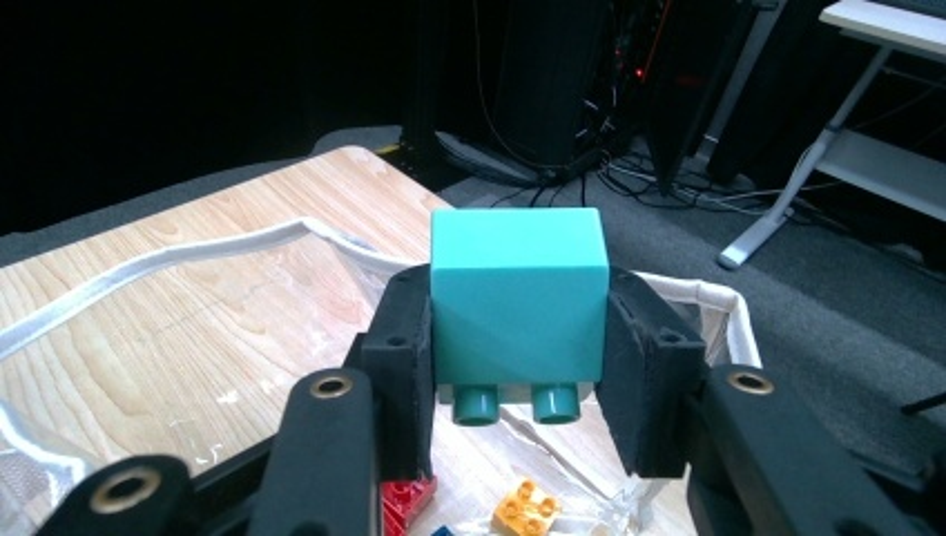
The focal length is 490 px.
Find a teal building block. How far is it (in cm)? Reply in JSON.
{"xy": [520, 269], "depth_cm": 8.9}
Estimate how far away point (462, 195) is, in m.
1.690
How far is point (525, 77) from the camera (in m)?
1.519
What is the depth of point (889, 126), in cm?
150.6
